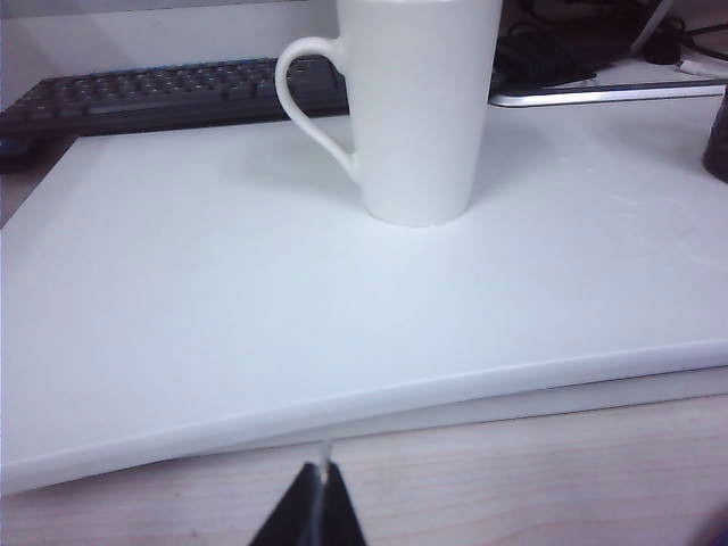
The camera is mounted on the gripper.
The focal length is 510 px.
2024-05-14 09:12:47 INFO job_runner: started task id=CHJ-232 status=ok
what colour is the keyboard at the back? black
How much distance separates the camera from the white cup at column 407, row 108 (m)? 0.265m
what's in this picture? a tall mug stands on a smooth board on top of a wood-grain surface, with a keyboard and some cables behind it.
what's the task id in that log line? the task id is CHJ-232.
